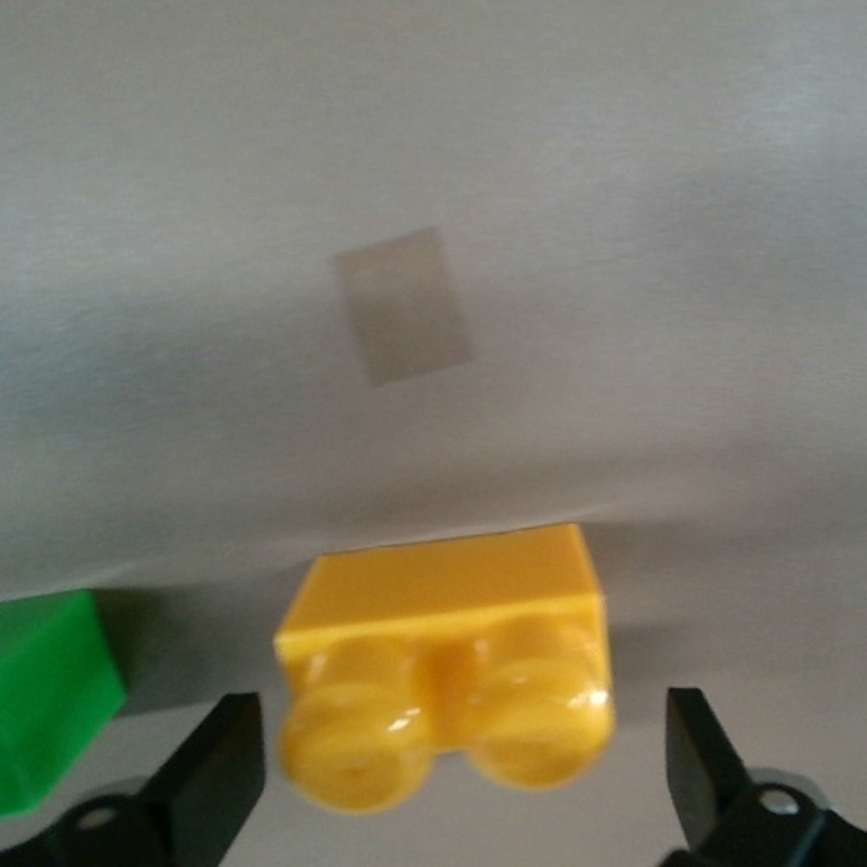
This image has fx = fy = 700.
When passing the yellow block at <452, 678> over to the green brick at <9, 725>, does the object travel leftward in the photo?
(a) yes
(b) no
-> a
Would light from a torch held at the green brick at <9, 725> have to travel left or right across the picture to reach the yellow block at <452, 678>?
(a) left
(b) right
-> b
